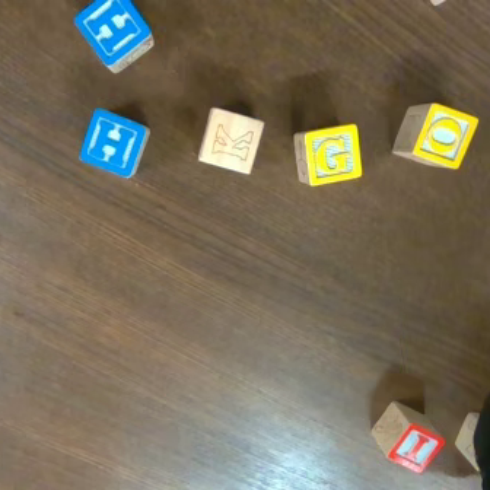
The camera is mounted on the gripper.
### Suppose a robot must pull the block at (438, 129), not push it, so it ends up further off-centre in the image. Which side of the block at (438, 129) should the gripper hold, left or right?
Right.

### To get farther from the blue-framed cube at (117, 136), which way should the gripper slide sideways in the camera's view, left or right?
Right.

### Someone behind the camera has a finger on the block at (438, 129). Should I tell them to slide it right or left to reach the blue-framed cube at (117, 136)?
Left.

